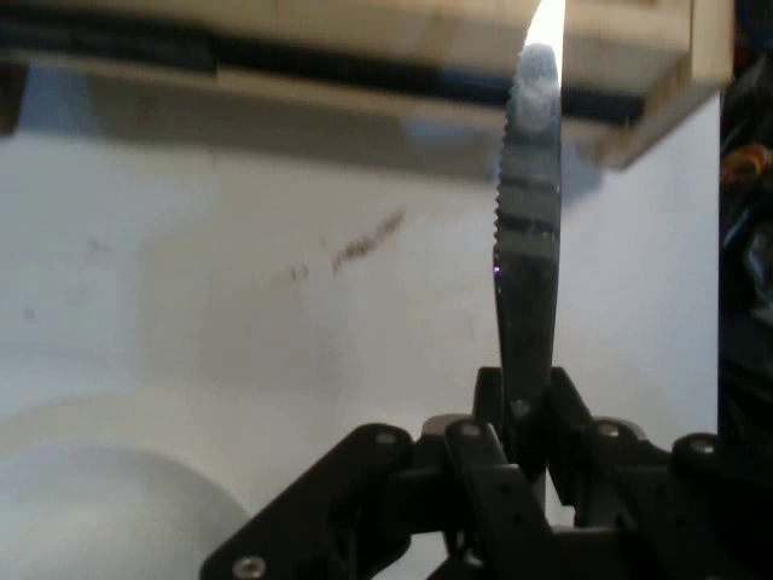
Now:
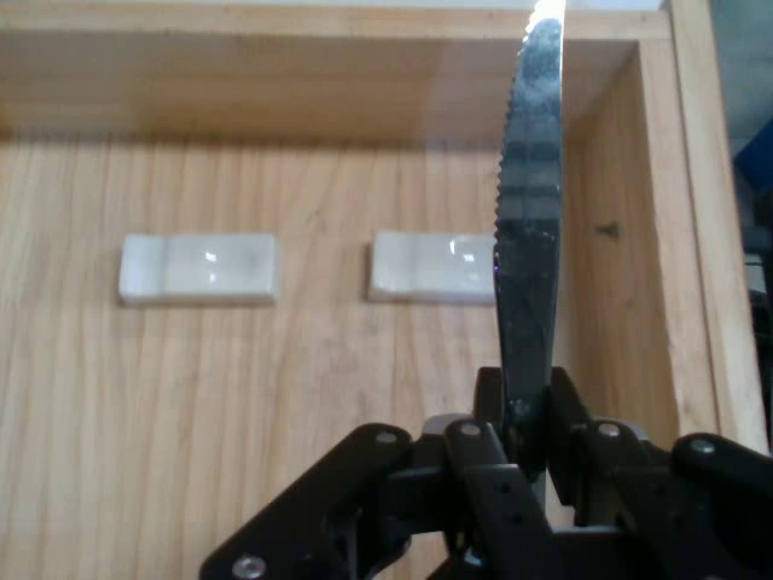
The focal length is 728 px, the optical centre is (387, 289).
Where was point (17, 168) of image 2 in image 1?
out of view
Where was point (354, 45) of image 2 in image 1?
out of view
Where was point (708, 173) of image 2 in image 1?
out of view
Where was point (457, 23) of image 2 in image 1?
out of view
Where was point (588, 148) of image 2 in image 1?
out of view
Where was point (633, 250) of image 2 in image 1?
out of view
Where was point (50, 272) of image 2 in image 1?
out of view
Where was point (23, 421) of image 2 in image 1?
out of view
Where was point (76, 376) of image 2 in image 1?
out of view
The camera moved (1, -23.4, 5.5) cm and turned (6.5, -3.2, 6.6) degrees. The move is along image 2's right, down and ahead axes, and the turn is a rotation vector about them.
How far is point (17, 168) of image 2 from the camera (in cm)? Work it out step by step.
In image 1: out of view, so can't triangulate
Depth ~ 39.0 cm
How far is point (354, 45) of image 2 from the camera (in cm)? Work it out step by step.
In image 1: out of view, so can't triangulate
Depth ~ 32.4 cm
